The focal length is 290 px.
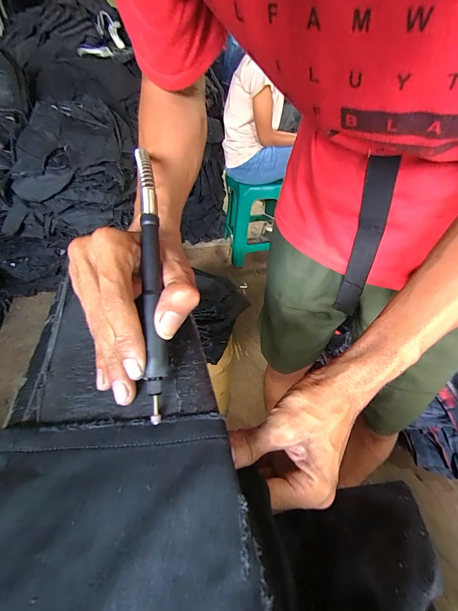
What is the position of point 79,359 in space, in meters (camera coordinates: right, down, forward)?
(-0.119, 0.043, 0.229)

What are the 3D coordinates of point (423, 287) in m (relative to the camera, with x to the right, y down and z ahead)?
(0.156, -0.015, 0.229)

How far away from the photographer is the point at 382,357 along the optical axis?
22.1 centimetres

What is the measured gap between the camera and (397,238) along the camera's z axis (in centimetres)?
35.4

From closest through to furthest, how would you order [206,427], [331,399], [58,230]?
[206,427] < [331,399] < [58,230]

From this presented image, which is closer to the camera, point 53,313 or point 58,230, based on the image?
point 53,313

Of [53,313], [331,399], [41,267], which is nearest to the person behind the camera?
[331,399]

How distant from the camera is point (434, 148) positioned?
8.47 inches

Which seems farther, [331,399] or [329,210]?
[329,210]

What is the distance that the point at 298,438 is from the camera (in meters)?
0.204

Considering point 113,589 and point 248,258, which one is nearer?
point 113,589

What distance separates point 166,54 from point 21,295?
1597 mm

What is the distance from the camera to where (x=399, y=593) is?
0.155 m

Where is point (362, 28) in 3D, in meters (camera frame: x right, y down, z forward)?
(0.077, -0.159, 0.165)

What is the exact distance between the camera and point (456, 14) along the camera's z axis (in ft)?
0.466

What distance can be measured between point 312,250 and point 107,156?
1055 millimetres

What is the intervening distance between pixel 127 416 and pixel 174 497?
61 mm

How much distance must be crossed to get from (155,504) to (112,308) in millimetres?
112

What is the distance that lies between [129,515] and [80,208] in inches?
49.62

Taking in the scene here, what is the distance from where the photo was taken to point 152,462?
0.558 feet

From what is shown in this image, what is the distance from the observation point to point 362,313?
1.475 feet

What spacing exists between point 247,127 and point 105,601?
1.577m

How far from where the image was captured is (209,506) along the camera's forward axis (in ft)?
0.501
